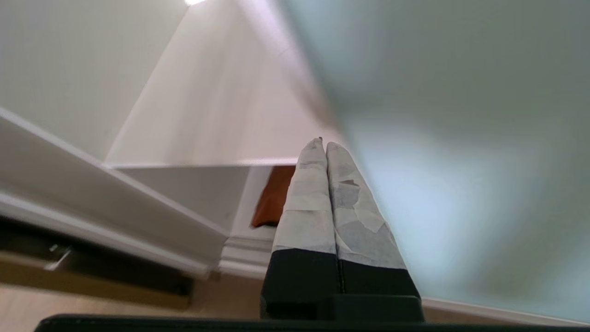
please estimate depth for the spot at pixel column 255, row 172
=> Approximately 1.037 m.
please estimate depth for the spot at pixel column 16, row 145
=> Approximately 0.498 m.
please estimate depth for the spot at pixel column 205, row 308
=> Approximately 0.964 m.
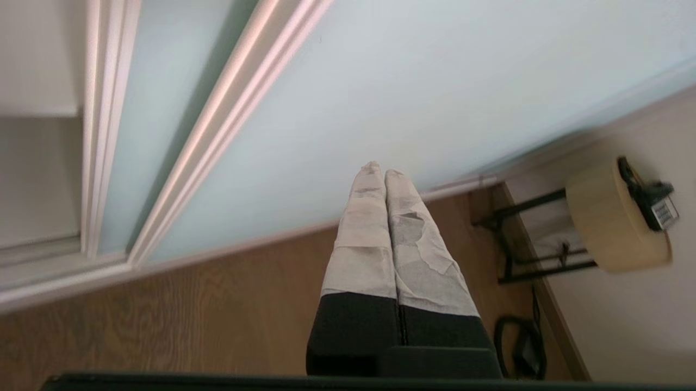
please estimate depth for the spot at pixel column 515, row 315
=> Approximately 1.762 m.
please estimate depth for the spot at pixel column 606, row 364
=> Approximately 1.709 m.
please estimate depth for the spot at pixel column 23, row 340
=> Approximately 0.667 m.
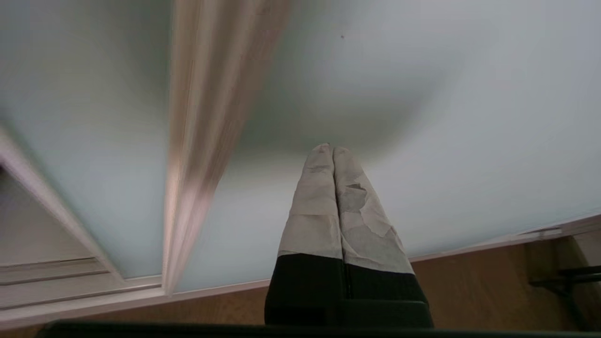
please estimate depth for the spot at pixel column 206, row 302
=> Approximately 0.764 m.
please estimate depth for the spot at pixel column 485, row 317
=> Approximately 1.160 m.
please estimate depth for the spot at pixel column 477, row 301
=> Approximately 1.181 m.
